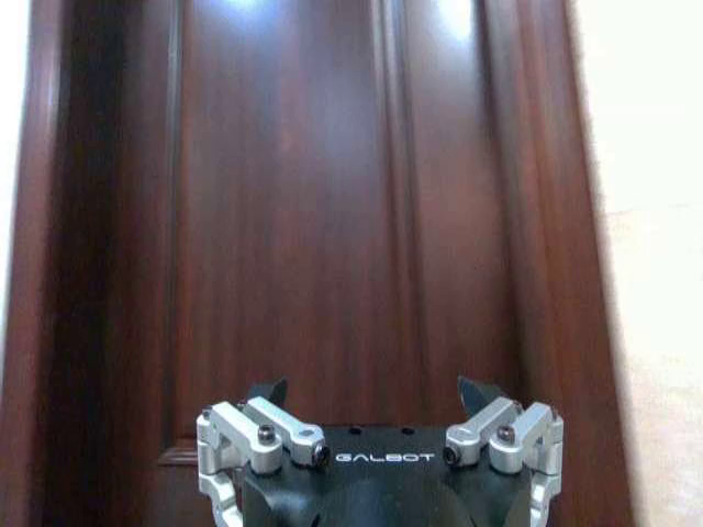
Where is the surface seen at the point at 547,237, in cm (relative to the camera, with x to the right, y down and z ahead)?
(20.2, -2.4, 37.5)

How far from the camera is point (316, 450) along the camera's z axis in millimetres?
119

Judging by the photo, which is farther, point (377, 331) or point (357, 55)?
point (357, 55)

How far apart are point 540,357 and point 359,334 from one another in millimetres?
218

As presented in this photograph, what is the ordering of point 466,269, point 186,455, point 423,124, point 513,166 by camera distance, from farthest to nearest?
1. point 186,455
2. point 423,124
3. point 466,269
4. point 513,166

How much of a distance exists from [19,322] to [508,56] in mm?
719

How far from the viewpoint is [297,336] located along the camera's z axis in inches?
20.04

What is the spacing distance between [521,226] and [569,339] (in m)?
0.102

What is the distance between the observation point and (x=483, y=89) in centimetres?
50.9

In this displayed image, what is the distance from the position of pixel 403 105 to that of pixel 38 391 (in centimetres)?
62.1

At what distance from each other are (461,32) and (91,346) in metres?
0.702

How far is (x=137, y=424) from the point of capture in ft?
1.950

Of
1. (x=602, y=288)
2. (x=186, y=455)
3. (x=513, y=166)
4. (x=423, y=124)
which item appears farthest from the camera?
(x=186, y=455)

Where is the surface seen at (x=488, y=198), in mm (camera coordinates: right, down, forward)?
(179, -70, 482)

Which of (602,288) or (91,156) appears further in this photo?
(91,156)

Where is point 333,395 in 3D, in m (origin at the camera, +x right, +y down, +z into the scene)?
(-0.031, 0.133, 0.493)

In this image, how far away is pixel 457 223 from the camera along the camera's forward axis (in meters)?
0.473

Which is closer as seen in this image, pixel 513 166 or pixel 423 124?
pixel 513 166

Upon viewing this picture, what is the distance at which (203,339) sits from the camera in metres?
0.569

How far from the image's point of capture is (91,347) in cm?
59.2

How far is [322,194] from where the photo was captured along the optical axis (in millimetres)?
547

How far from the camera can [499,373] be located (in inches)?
17.97

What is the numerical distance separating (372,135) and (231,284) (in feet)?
0.926
